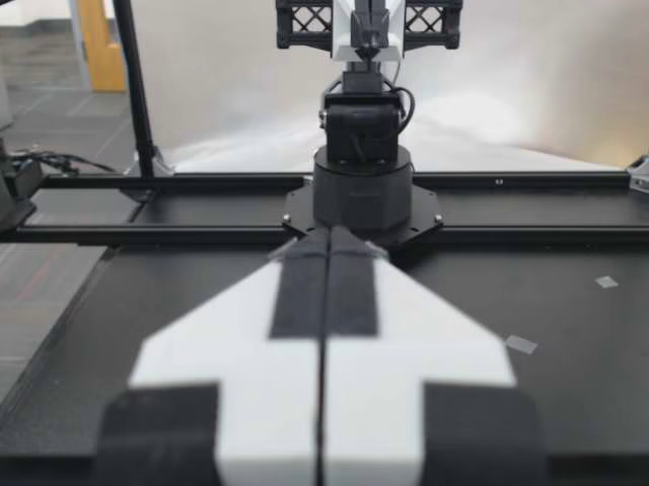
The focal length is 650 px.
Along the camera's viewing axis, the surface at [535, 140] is one hundred four centimetres out.
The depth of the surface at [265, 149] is one hundred five centimetres.
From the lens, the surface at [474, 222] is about eighty-four centimetres away.
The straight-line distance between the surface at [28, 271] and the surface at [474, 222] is one hundred seventy-one centimetres.
